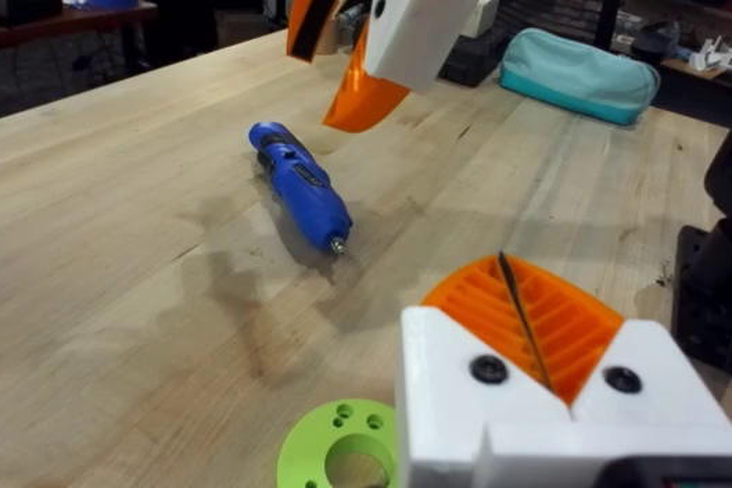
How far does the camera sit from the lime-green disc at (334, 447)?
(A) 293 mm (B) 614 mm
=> A
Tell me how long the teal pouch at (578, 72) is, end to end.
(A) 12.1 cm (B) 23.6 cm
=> B
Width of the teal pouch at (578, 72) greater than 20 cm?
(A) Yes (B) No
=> B
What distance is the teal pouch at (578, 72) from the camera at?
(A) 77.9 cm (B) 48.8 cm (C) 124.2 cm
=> A
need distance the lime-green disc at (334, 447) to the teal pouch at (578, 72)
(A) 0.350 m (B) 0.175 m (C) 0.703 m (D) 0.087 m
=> C
